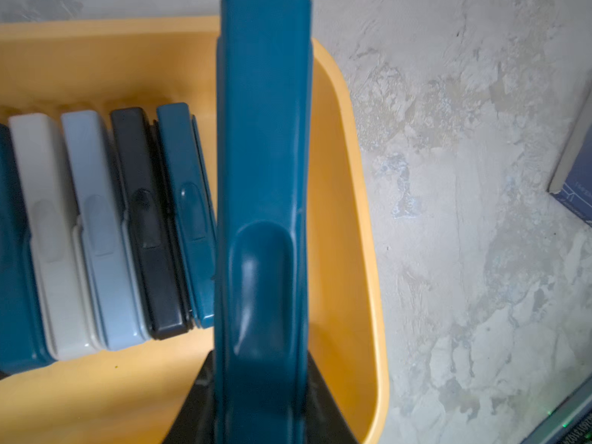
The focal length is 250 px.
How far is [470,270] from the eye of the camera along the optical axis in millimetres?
261

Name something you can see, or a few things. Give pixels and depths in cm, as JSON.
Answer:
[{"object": "teal pruning plier", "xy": [263, 152], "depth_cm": 5.6}]

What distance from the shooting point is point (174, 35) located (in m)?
0.118

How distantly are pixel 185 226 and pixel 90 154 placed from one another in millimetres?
66

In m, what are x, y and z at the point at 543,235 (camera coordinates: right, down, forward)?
(0.239, 0.012, 0.285)

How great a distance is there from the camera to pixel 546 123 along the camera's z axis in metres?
0.281

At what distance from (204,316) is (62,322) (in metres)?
0.081

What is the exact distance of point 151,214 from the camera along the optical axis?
14.4 centimetres

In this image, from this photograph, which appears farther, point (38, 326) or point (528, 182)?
point (528, 182)

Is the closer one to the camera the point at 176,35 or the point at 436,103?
the point at 176,35

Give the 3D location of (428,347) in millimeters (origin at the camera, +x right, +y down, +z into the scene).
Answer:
(117, 106, 251)

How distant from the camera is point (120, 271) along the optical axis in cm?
14.0

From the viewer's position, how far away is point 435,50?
242 millimetres

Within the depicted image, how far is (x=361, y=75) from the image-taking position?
22.2 centimetres

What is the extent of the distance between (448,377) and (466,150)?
0.644 feet

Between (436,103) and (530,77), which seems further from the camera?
(530,77)

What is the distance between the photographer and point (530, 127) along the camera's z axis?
0.276 meters

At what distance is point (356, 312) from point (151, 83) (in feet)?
0.610
